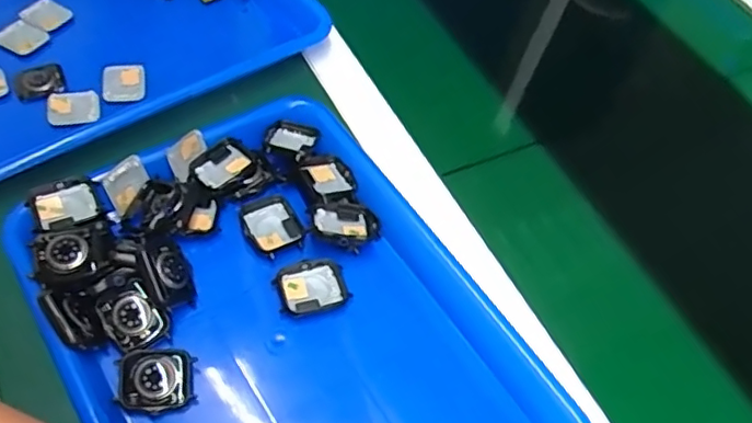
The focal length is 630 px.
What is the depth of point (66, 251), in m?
0.394
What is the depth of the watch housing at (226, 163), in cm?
46.8
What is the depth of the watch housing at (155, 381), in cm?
38.1
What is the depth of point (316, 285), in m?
0.422
